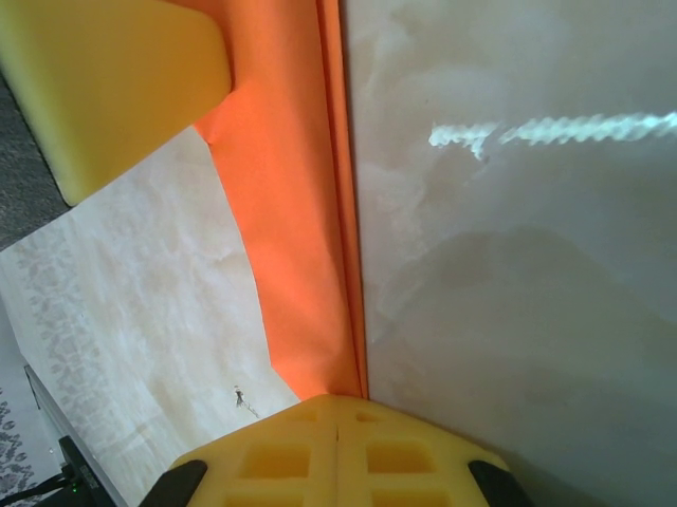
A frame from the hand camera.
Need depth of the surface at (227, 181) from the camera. roughly 93 mm
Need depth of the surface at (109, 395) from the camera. roughly 259 mm
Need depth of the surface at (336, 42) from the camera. roughly 65 mm
